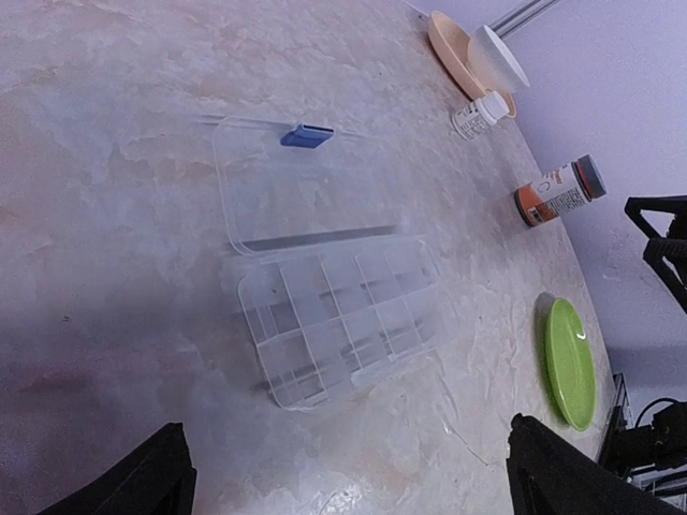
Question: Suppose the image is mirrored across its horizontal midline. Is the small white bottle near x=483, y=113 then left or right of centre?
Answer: Right.

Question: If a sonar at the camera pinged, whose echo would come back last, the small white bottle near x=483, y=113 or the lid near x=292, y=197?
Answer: The small white bottle.

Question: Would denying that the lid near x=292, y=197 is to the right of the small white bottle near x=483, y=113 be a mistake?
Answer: No.

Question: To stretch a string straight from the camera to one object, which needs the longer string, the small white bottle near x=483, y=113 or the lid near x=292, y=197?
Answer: The small white bottle.

